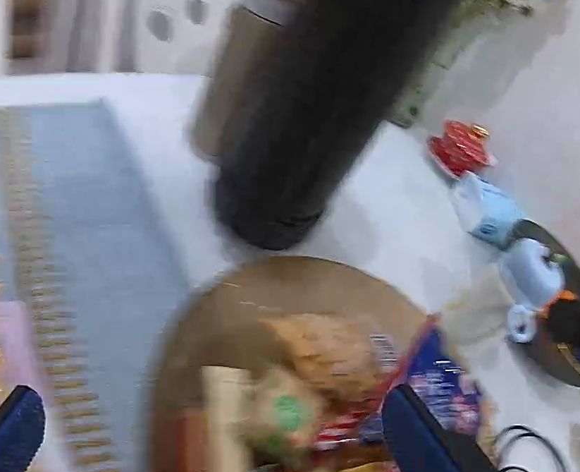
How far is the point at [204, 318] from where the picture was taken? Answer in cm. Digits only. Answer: 24.6
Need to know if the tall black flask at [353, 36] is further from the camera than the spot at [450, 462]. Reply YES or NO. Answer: YES
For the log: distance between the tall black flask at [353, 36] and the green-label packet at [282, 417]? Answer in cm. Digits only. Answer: 22.7
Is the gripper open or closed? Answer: Open
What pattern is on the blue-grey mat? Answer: The blue-grey mat has a band of tan stripes running along it.
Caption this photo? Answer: Bowl of packets on a white table
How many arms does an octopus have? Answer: Eight
